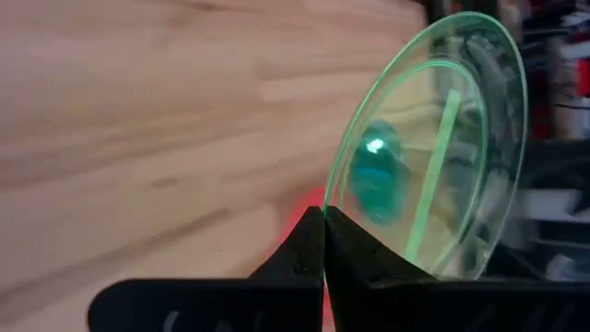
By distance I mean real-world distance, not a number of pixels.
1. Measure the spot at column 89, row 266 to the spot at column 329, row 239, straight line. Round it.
18 centimetres
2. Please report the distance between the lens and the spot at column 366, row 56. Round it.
43 centimetres
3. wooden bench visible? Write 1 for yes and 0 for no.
1
